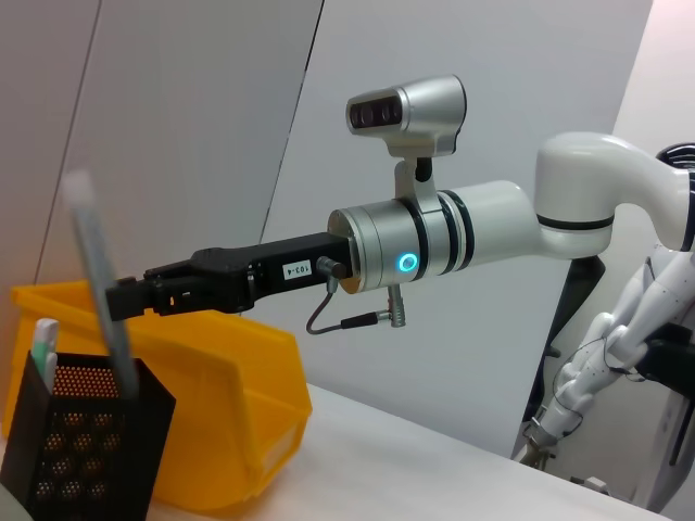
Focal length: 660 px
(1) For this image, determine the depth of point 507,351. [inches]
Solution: 33.4 in
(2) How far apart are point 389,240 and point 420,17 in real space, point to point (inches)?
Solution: 19.4 in
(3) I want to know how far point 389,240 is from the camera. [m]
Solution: 0.464 m
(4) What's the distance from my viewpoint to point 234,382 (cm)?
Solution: 45.9 cm
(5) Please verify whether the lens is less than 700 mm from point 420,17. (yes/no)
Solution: no
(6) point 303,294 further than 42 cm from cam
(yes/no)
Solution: yes
